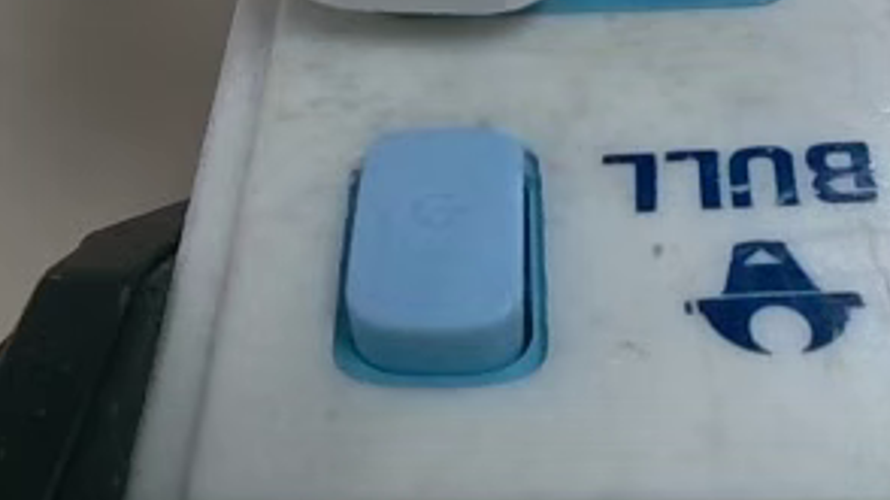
For the pale blue switch, the width is 1 centimeter.
The scene depth at the pale blue switch is 7 centimeters.
